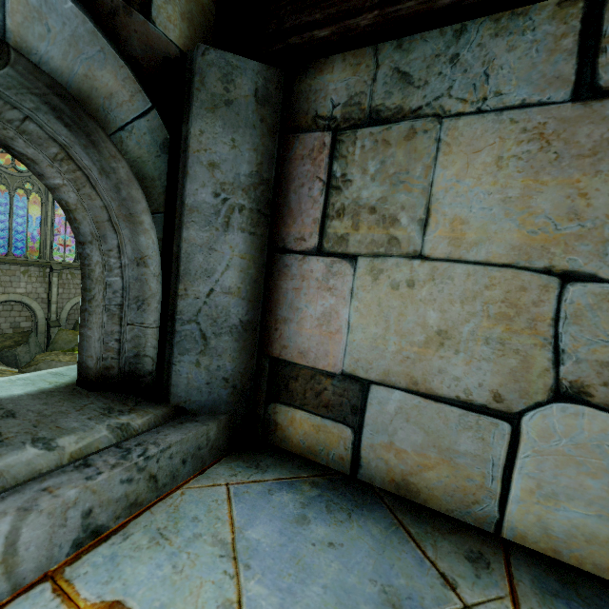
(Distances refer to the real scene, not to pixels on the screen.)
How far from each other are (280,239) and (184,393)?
672 mm

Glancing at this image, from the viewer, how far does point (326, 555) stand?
29.8 inches

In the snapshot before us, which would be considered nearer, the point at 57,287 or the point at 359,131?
the point at 359,131

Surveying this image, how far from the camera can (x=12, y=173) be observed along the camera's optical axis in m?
21.1

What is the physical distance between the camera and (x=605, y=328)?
766mm

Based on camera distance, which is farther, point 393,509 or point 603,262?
point 393,509

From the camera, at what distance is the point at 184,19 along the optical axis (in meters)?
1.11

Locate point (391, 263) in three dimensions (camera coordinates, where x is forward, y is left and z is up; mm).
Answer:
(1003, -287, 136)

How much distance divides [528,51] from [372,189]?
0.52 metres

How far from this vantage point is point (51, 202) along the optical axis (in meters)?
23.2

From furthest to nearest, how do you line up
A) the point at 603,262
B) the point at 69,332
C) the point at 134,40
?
the point at 69,332
the point at 134,40
the point at 603,262

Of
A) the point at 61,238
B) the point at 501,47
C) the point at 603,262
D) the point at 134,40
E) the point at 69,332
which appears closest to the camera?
the point at 603,262

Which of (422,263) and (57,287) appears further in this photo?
(57,287)

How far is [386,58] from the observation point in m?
1.00

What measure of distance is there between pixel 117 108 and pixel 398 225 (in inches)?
36.6

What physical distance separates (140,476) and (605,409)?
122 centimetres

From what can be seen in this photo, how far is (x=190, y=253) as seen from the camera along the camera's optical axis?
104 centimetres

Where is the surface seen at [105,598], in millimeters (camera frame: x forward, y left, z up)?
(607, 397, -585)

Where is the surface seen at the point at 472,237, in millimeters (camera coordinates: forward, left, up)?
(896, -494, 197)

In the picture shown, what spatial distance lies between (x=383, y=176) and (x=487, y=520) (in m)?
1.10

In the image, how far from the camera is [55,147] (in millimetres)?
877

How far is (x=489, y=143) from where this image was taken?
872 millimetres

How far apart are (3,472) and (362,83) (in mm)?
1458
